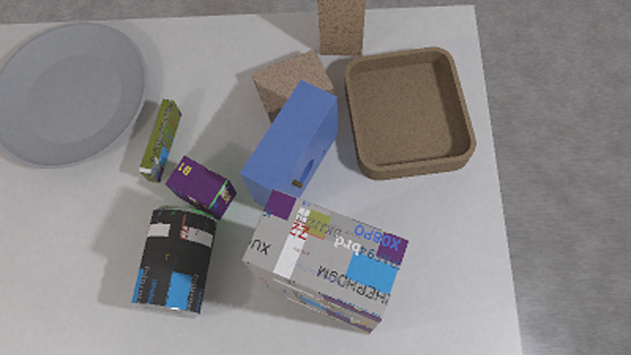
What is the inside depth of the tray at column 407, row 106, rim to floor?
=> 3 cm
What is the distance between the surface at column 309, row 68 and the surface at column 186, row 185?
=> 21 cm
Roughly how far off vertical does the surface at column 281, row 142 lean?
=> 90 deg
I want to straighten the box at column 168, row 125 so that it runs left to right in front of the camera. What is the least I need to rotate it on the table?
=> 79 deg
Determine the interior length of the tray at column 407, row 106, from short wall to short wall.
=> 14 cm
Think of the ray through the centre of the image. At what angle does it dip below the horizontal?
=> 71 deg
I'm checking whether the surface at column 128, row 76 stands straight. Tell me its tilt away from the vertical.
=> 69 deg
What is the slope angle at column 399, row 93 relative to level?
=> 0 deg
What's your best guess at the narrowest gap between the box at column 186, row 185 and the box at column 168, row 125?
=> 3 cm
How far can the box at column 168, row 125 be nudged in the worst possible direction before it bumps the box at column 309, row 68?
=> 10 cm
